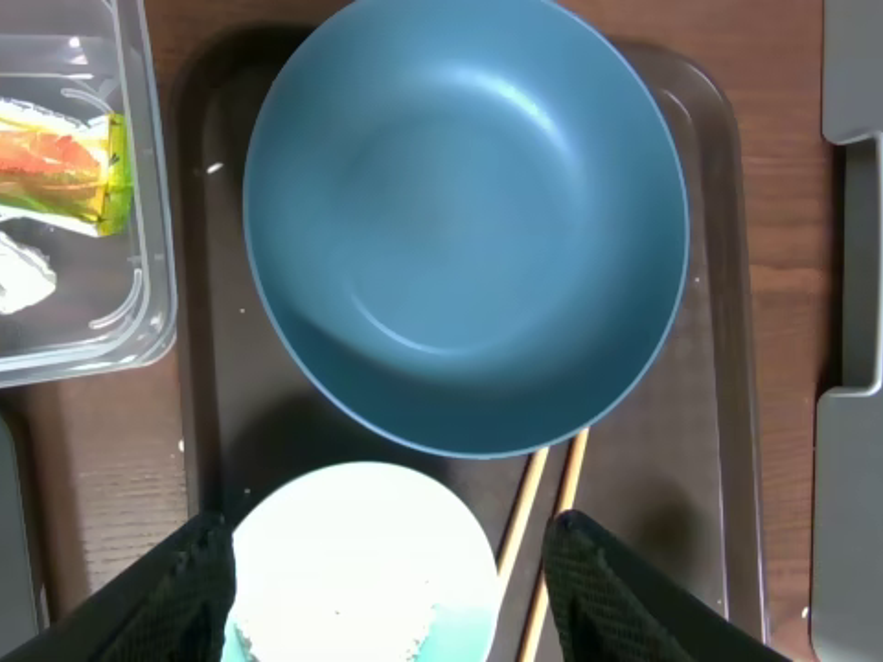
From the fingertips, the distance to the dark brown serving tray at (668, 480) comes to 28.7cm.
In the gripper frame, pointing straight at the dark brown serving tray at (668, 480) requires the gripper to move down.
